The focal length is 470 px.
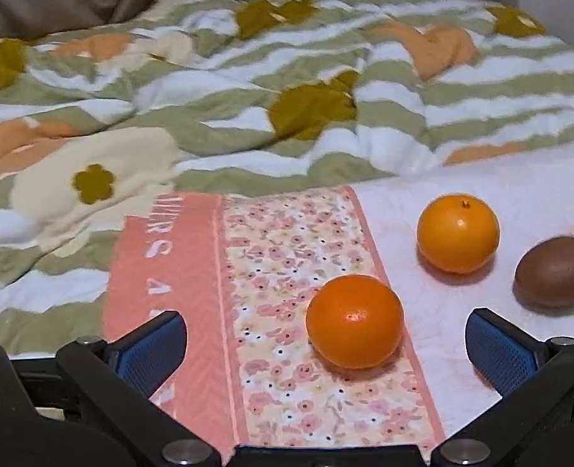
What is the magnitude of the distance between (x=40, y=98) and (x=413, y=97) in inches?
28.12

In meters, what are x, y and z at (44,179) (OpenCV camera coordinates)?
(-0.379, -0.078, 0.663)

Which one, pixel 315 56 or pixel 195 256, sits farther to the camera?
pixel 315 56

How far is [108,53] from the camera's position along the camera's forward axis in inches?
36.85

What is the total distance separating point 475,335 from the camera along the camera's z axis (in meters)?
0.13

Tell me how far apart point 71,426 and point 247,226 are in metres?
0.30

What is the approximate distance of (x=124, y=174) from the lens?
27.46 inches

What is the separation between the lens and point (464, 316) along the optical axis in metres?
0.30

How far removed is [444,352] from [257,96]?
0.65 metres

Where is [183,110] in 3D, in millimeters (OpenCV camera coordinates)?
(-187, -217, 810)

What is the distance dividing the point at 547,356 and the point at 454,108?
80.2cm

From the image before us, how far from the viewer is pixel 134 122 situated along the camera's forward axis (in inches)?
32.73

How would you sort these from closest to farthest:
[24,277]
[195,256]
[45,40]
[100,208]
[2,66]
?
[195,256], [24,277], [100,208], [2,66], [45,40]

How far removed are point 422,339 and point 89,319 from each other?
16.44 inches

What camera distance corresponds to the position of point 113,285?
323 millimetres

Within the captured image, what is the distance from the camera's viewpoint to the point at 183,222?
0.37 m

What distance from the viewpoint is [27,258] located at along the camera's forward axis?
616 millimetres

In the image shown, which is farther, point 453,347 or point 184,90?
point 184,90

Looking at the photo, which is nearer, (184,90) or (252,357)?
(252,357)

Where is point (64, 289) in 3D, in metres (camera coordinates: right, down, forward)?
(-0.299, 0.077, 0.582)

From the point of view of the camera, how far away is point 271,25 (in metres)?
1.08

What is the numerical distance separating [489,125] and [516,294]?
1.766 feet

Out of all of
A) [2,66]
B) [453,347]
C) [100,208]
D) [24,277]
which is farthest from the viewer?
[2,66]
